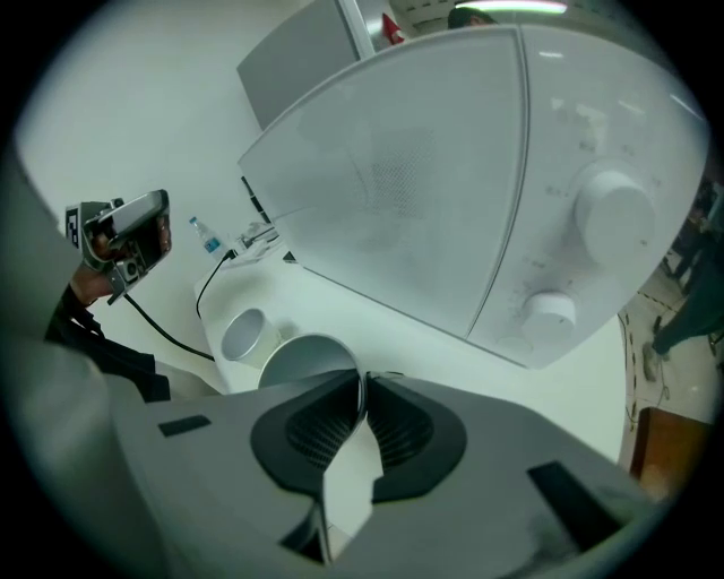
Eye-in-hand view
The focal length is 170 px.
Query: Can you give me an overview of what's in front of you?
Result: A large white appliance that looks like a microwave, with two round knobs, sits on a white table. Near it are two pale cups, a plastic bottle and some cables, and my gripper's dark-padded fingers are in the foreground. On the left a hand holds another device, and people are partly visible in the background on the right.
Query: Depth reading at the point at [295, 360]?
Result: about 13 cm
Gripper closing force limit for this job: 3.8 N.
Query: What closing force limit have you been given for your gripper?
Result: 3.8 N
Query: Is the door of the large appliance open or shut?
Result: The appliance's door is shut.
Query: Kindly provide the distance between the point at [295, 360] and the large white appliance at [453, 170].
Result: about 17 cm
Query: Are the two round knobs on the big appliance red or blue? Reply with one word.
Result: White
